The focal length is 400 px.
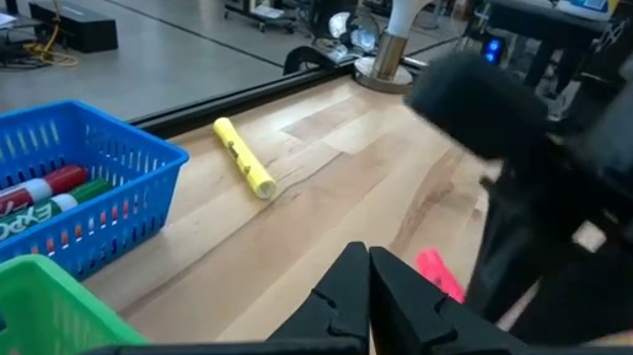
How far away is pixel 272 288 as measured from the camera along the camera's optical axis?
25.0 cm

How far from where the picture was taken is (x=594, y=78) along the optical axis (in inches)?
21.08

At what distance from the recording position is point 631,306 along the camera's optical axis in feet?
0.451

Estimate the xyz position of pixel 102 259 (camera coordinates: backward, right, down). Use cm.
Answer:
(-23.5, -12.5, 4.8)

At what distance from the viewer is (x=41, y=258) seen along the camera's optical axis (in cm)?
16.4

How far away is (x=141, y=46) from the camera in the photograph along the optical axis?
120.79 inches

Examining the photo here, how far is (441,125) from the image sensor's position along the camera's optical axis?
0.128 meters

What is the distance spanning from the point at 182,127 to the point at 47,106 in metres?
0.130

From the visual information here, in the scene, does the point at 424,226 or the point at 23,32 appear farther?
the point at 23,32

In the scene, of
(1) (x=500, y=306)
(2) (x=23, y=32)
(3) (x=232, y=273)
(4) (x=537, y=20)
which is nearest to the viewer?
(1) (x=500, y=306)

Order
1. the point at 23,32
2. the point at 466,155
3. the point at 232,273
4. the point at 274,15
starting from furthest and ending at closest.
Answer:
the point at 274,15, the point at 23,32, the point at 466,155, the point at 232,273

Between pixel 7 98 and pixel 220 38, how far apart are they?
1895mm

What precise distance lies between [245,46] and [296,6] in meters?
0.960

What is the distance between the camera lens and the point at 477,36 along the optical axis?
1007 millimetres

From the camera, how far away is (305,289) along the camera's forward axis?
0.831 ft

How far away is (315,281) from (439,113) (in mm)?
165

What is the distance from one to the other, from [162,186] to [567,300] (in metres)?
0.221

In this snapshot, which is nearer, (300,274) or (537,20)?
(300,274)

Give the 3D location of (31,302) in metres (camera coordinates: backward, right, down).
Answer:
(-0.166, -0.117, 0.052)

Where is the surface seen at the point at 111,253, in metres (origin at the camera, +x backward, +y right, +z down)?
(-0.238, -0.121, 0.045)

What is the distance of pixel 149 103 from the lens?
2.278m

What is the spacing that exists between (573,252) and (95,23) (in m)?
3.244

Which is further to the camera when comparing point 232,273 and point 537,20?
point 537,20
